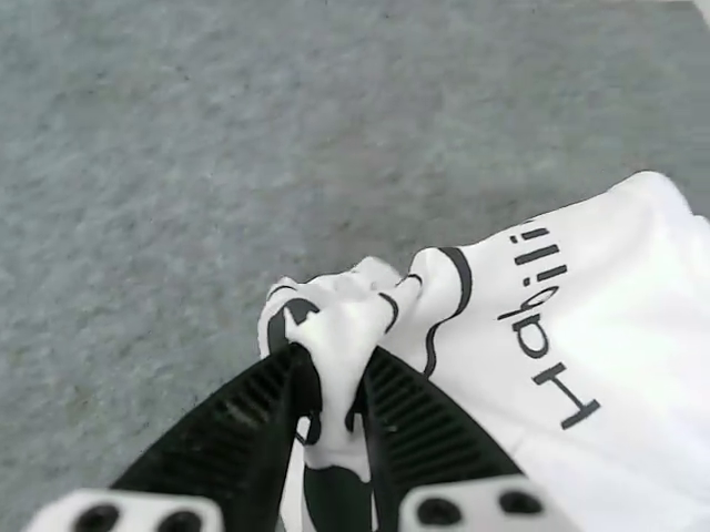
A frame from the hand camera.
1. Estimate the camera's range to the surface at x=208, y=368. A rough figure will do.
I'd estimate 0.21 m.
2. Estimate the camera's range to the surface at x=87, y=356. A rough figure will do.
I'd estimate 0.20 m.
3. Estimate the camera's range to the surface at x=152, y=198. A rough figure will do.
I'd estimate 0.23 m.
